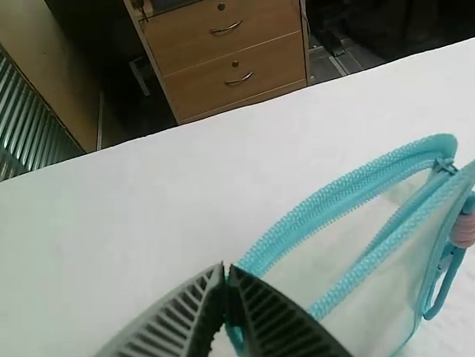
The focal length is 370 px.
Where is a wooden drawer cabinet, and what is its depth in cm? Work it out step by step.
Location: (221, 49)
Opposite edges: (151, 61), (307, 61)
Size in pixels = 307 − 151 = 156 px
Real size ≈ 68.5 cm
Depth = focal length × real size / size in pixels = 370 × 68.5 / 156 = 162.5 cm
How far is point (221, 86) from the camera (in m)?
1.688
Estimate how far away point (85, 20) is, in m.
2.232
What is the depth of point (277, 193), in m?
0.505
